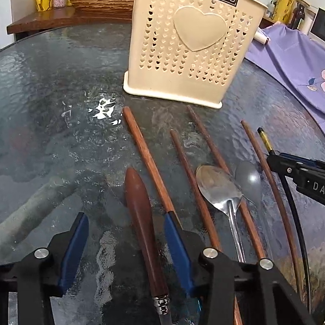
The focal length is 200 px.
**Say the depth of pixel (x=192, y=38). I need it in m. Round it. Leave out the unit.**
0.17

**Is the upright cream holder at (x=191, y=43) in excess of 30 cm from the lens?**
Nope

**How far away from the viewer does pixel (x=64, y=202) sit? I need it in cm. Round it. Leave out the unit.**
13

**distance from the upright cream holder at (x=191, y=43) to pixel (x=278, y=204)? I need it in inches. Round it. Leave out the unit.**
7

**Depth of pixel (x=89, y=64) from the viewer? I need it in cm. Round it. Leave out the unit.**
26

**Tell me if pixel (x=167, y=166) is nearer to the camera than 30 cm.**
Yep

